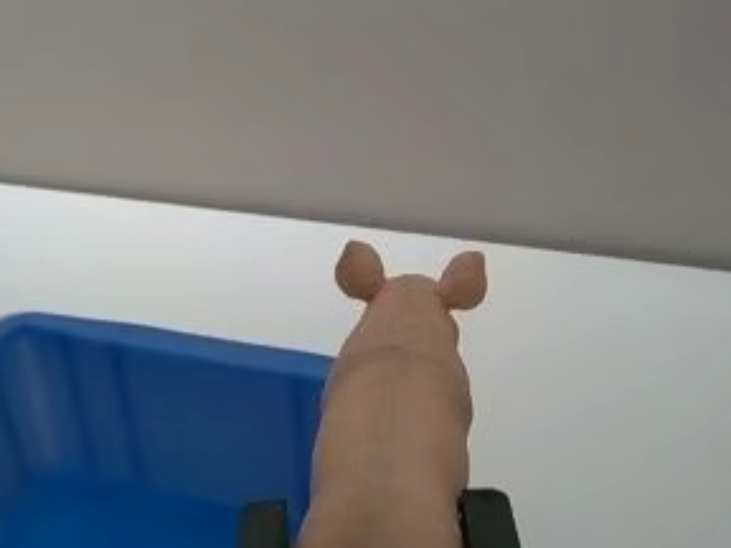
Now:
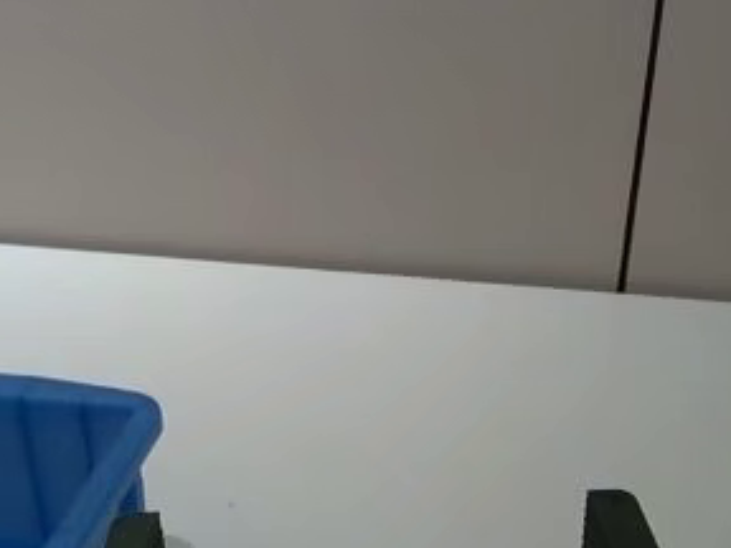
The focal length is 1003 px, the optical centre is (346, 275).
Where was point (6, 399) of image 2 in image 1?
[278, 373]
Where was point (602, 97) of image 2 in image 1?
out of view
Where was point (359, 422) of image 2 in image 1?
[624, 418]
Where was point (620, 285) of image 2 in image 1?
out of view
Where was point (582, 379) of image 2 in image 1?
out of view
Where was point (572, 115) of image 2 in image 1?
out of view
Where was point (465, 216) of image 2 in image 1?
out of view
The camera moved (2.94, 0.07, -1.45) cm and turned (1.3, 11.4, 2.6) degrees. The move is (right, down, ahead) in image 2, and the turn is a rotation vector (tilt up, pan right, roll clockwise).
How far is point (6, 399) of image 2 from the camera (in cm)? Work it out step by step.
In image 1: (278, 373)
Lens distortion: small
With the camera's turn undone = (278, 373) rotated by (-1.3, -11.4, -2.6) degrees = (77, 408)
Shift in x = 77 - 6 = 71 px
Pixels from centre = 77 - 346 = -269 px
Depth = (focal length * move right - pixels from centre * move ahead) / shift = (1003 * 2.94 - (-269) * (-1.45)) / 71 = (2948.82 - 390.05) / 71 = 2558.77 / 71 = 36.0 cm
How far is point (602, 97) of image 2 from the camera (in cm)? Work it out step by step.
In image 1: out of view, so can't triangulate
Depth by eye ~ 52.6 cm
